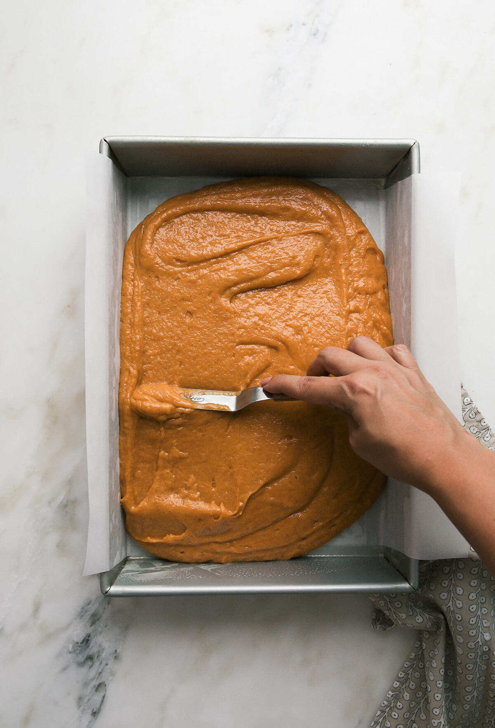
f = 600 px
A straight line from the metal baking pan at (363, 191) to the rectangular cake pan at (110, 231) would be 8.3 in long.
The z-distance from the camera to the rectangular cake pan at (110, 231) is 17.6 in.
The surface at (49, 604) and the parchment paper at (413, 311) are 14.5 in apart.
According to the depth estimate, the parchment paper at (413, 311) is 17.6 in from the camera.
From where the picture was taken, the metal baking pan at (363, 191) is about 19.9 in away.
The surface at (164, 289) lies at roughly 18.7 in from the camera.
